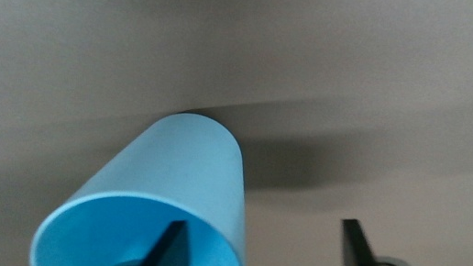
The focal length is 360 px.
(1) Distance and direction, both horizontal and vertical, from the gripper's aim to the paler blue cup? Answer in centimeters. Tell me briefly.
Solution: Adjust 3.3 cm left and 3.5 cm up.
